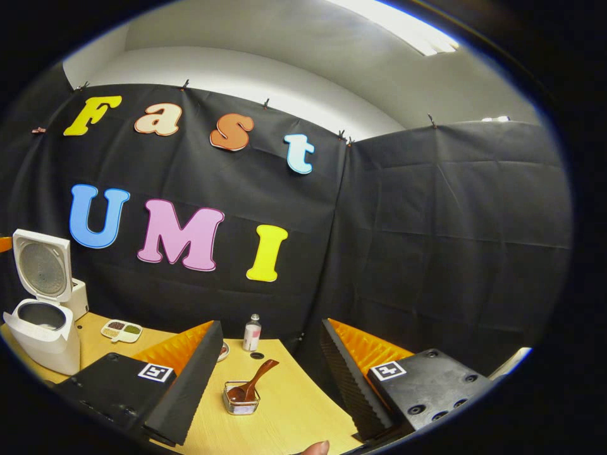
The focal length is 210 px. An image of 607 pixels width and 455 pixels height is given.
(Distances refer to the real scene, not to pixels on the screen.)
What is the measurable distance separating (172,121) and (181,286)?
0.906 metres

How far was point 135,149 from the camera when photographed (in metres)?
0.619

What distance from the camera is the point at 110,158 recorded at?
0.548m

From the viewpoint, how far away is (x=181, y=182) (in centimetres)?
74.3

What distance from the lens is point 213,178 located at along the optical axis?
0.816m

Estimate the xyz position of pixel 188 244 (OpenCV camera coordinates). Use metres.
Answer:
(-0.485, 0.084, 0.760)

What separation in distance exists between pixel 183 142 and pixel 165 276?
0.700 metres

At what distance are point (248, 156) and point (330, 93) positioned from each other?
4.318ft

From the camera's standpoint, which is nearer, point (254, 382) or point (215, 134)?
point (254, 382)

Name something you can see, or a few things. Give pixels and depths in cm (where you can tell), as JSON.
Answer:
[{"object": "wooden spoon", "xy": [253, 380]}, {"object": "cooker", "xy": [43, 329]}, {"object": "small wire chopstick holder", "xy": [241, 406]}, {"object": "wooden table", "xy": [296, 411]}, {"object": "small bottle", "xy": [251, 332], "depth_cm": 63.3}, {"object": "dish", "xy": [224, 351]}]

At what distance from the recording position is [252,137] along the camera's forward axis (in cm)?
92.2

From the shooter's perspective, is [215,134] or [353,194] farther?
[353,194]

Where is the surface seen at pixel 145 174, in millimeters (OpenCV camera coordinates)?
(-679, -274, 656)

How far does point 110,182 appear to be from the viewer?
0.563 metres

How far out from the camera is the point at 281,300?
97.4cm

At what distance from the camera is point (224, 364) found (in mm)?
499

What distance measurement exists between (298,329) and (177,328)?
65.8cm

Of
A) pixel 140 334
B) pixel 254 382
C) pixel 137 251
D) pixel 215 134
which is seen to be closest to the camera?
pixel 254 382
